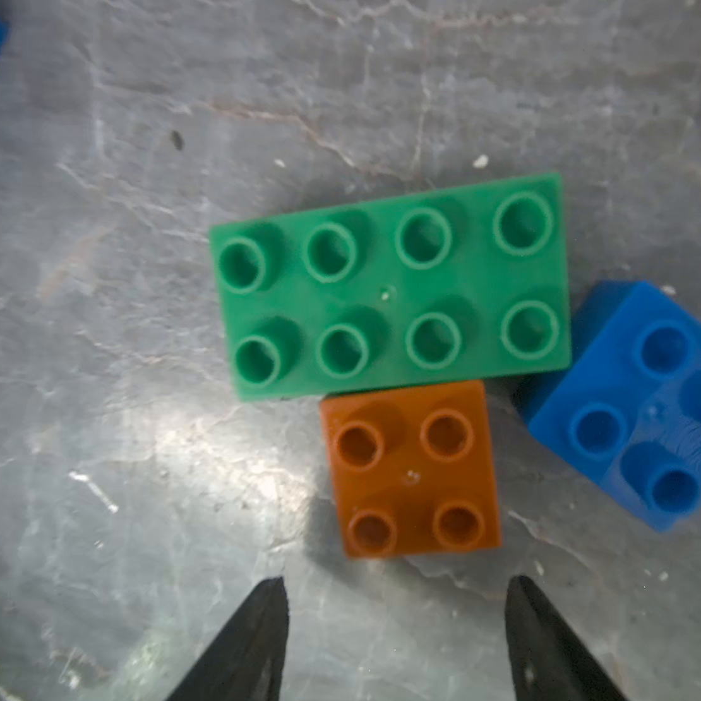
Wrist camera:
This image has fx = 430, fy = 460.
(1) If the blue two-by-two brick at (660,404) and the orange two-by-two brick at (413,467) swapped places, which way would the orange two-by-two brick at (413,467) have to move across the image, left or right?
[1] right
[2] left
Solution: 1
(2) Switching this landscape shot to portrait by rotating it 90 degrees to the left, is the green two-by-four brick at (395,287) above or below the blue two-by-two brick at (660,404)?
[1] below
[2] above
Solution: 1
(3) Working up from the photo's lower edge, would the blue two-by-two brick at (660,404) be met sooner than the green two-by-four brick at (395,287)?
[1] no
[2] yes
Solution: 2
